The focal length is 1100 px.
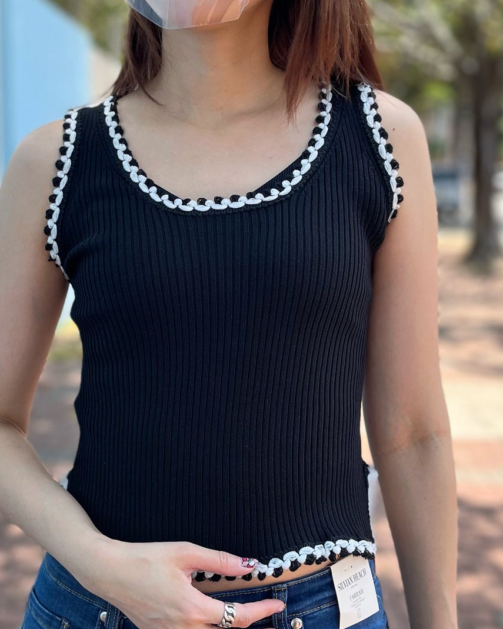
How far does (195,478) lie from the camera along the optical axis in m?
1.24

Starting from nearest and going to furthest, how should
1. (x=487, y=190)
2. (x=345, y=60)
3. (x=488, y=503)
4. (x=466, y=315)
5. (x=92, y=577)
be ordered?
(x=92, y=577)
(x=345, y=60)
(x=488, y=503)
(x=466, y=315)
(x=487, y=190)

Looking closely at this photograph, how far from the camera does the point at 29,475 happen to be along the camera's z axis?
1.28 m

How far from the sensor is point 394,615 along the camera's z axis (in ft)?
13.4

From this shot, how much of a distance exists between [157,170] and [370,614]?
0.58 meters

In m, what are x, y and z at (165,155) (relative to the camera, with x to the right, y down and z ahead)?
(-0.10, -0.19, 1.31)

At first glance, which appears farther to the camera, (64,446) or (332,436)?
(64,446)

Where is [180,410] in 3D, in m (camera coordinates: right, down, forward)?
(-0.08, 0.11, 1.24)

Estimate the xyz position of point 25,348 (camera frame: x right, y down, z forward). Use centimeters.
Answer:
(-28, 4, 134)

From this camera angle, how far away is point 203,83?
1351mm

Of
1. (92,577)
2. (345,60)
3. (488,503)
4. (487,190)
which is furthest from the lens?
(487,190)

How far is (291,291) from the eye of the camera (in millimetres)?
1229

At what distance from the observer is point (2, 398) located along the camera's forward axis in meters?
1.35

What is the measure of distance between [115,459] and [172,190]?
0.32m

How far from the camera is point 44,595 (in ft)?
4.32

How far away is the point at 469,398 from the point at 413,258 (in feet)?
22.6

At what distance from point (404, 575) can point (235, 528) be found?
31cm

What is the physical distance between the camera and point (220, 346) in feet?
4.03

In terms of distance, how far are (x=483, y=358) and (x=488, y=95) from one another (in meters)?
8.47

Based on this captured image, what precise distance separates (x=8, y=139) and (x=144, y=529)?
8208 millimetres

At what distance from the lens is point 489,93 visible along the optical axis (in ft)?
56.2

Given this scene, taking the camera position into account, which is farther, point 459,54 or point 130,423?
point 459,54

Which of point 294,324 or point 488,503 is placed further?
point 488,503
